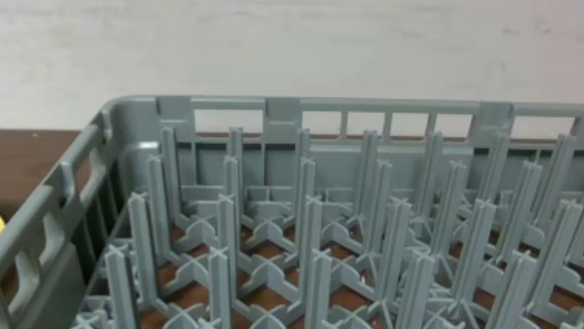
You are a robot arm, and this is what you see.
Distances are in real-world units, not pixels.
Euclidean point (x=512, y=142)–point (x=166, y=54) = 37.0cm
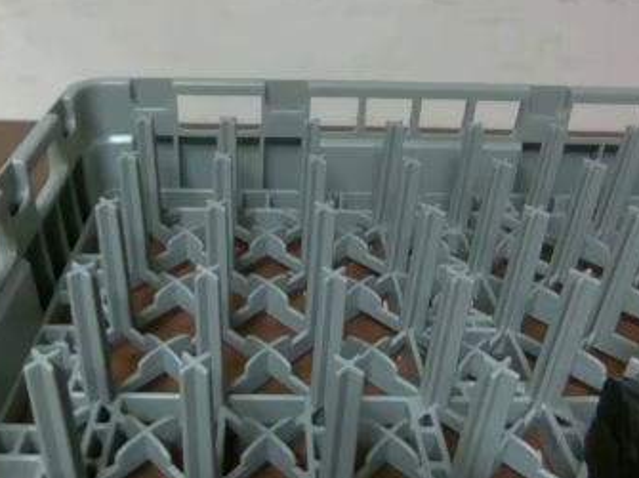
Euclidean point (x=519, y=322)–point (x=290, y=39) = 33.8cm
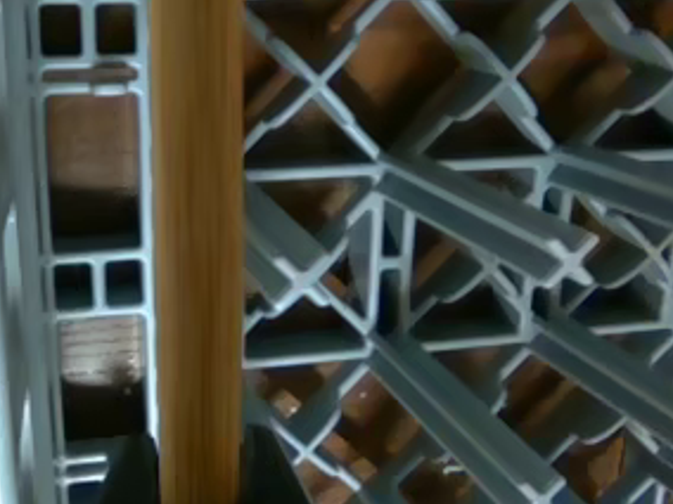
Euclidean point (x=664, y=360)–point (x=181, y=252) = 23.6cm
